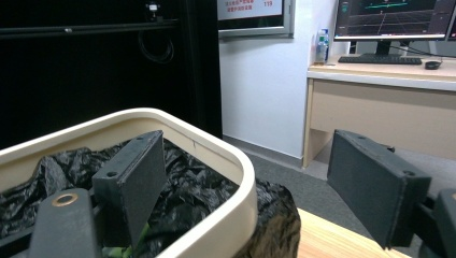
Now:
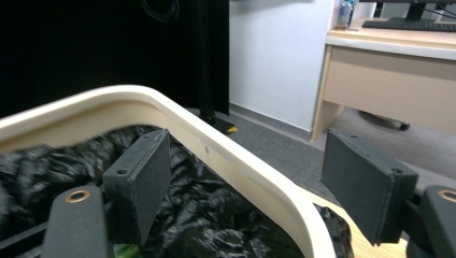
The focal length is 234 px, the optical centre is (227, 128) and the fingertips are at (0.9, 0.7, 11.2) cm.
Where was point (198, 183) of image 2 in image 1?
[189, 169]
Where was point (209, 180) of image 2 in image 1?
[195, 166]
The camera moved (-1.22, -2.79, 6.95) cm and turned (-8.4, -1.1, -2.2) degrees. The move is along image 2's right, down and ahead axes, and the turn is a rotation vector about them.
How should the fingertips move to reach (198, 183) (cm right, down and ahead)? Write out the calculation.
In image 1: (189, 169)
Lens distortion: small
Corrected for the turn = (189, 169) rotated by (8.4, 1.1, 2.2) degrees = (193, 133)
Shift in y = 133 - 183 = -50 px
Pixels from centre = 133 - 128 = 5 px
Depth = (focal length · move down - pixels from centre · move ahead) / shift = (234 · (-2.79) - 5 · 6.95) / (-50) = (-652.86 - 34.75) / (-50) = -687.61 / (-50) = 13.8 cm
Right of the camera = (x - centre x) · depth / focal length = (198 - 227) · 13.8 / 234 = -1.7 cm
Down from the camera = (y - centre y) · depth / focal length = (183 - 128) · 13.8 / 234 = 3.2 cm
Offset = (right, down, depth) - fingertips = (-1.7, 3.2, 13.8) - (0.9, 0.7, 11.2) = (-2.6, 2.5, 2.6) cm
Between the fingers? no
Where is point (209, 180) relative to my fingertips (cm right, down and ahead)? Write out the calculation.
In image 1: (195, 166)
Lens distortion: small
Corrected for the turn = (195, 166) rotated by (8.4, 1.1, 2.2) degrees = (199, 130)
Shift in y = 130 - 180 = -50 px
Pixels from centre = 130 - 128 = 2 px
Depth = (focal length · move down - pixels from centre · move ahead) / shift = (234 · (-2.79) - 2 · 6.95) / (-50) = (-652.86 - 13.9) / (-50) = -666.76 / (-50) = 13.3 cm
Right of the camera = (x - centre x) · depth / focal length = (209 - 227) · 13.3 / 234 = -1.0 cm
Down from the camera = (y - centre y) · depth / focal length = (180 - 128) · 13.3 / 234 = 3.0 cm
Offset = (right, down, depth) - fingertips = (-1.0, 3.0, 13.3) - (0.9, 0.7, 11.2) = (-1.9, 2.3, 2.1) cm
Between the fingers? no
